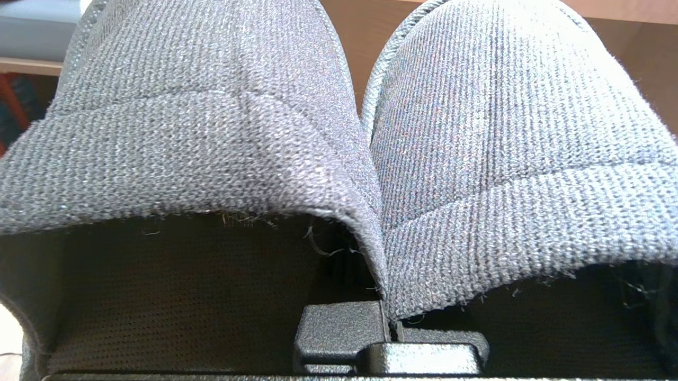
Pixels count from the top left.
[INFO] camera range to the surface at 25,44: 67.3 centimetres
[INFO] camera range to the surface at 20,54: 67.8 centimetres
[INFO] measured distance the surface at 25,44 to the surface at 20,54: 2.2 centimetres
